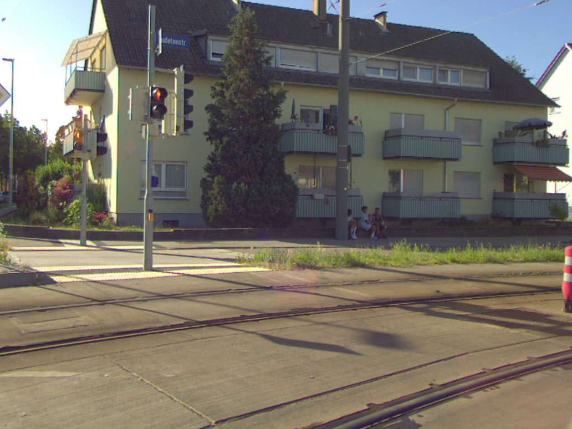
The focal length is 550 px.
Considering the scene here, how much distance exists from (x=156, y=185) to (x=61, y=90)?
9083 millimetres

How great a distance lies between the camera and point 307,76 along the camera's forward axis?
25.7 m

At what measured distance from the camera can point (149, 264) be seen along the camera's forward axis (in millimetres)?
9468

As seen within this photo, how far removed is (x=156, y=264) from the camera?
369 inches

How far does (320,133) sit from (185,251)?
13691 millimetres

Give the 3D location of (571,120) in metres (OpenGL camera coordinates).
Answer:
(19.24, 6.28, -41.08)

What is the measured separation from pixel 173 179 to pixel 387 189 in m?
10.7

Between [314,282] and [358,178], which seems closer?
[314,282]

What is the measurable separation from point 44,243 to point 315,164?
1569cm

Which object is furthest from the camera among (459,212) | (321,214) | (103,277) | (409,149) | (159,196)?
(459,212)

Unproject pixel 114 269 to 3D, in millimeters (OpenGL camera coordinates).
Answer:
(-2723, -853, -8398)

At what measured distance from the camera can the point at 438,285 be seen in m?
8.94

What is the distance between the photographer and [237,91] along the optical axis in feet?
68.5

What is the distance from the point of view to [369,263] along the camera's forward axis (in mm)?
10859

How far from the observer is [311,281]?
869 cm

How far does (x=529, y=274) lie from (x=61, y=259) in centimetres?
853

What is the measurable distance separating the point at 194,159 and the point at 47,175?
25.2ft

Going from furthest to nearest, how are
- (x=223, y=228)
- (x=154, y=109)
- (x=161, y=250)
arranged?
(x=223, y=228) > (x=161, y=250) > (x=154, y=109)

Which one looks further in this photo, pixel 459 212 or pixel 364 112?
pixel 459 212

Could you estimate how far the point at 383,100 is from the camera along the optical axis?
28434mm

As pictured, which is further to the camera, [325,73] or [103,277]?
[325,73]

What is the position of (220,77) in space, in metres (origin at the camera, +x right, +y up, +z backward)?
(-2.42, 4.88, -19.92)

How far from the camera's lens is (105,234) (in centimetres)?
1633
